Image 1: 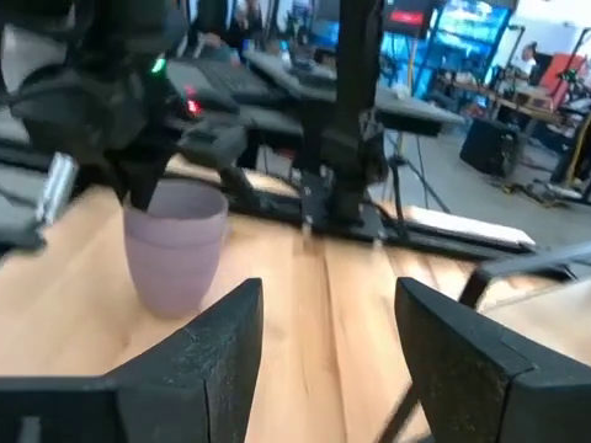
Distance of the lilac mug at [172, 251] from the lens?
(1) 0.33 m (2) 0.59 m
(1) 0.33 m
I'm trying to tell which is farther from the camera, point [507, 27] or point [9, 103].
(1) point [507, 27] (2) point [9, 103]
(1) point [507, 27]
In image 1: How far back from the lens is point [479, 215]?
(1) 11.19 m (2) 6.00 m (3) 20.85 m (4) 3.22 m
(4) 3.22 m
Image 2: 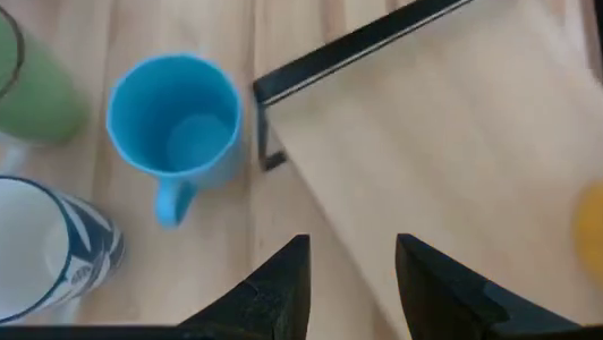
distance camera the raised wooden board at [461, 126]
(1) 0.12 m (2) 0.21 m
(2) 0.21 m
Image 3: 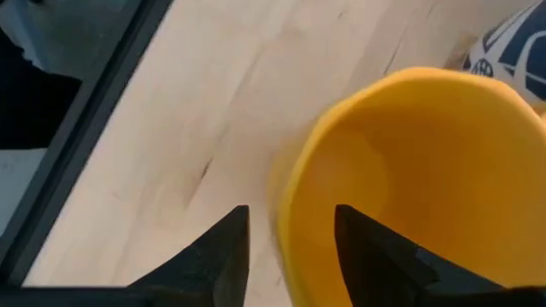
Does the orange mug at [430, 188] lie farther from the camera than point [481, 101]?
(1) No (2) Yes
(2) Yes
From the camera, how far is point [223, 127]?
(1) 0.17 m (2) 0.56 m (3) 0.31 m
(1) 0.17 m
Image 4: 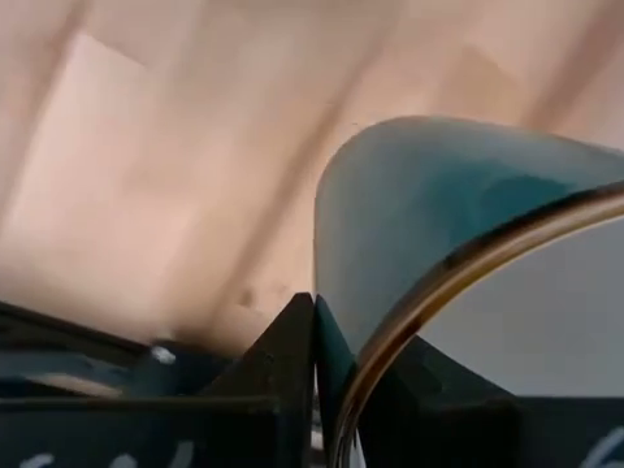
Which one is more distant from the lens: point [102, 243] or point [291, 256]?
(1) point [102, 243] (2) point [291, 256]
(2) point [291, 256]
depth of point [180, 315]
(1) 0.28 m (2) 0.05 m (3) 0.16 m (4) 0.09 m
(1) 0.28 m
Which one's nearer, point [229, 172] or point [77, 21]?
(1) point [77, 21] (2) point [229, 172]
(1) point [77, 21]
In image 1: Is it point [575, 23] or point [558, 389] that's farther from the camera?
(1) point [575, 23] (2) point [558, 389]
(1) point [575, 23]
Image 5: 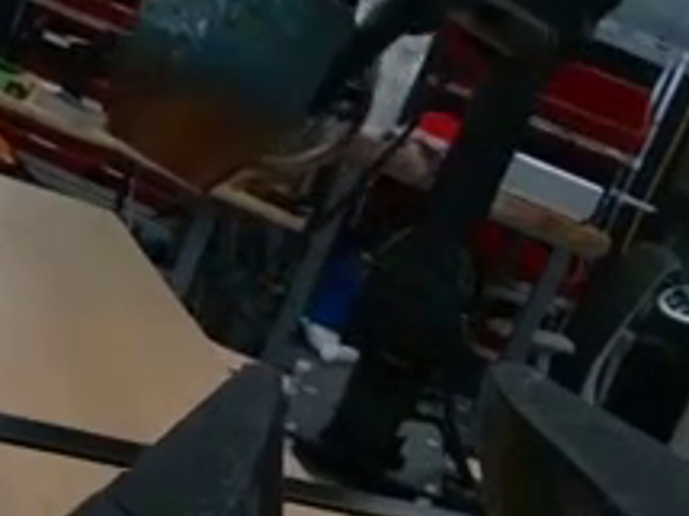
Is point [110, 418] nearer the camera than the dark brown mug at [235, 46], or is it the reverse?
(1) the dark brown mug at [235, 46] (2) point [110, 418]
(2) point [110, 418]
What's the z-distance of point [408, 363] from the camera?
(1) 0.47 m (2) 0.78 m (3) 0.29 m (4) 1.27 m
(2) 0.78 m
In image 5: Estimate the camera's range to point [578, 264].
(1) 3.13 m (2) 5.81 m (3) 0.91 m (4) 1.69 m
(1) 3.13 m
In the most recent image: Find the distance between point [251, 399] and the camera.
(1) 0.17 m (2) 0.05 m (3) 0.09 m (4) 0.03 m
(3) 0.09 m
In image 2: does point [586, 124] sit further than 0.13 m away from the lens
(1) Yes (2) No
(1) Yes
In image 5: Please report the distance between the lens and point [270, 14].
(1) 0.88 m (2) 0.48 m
(2) 0.48 m
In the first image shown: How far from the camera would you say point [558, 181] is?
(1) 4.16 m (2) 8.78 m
(1) 4.16 m
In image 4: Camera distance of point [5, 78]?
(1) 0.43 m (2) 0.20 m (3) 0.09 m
(2) 0.20 m
